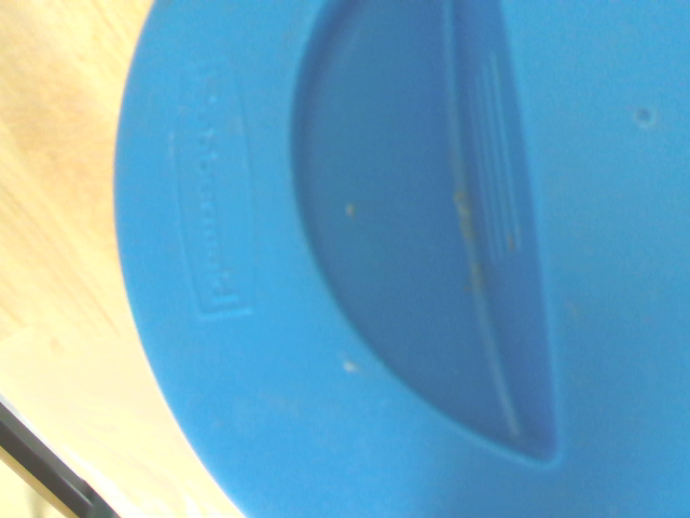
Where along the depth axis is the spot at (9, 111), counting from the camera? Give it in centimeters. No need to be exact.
About 33 cm
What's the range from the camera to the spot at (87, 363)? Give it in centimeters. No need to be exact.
About 40 cm
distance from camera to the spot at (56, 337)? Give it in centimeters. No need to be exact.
About 39 cm
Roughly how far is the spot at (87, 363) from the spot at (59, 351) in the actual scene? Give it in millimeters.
About 18 mm
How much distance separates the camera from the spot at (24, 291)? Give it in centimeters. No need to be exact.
About 38 cm
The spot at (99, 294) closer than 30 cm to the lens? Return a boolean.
False
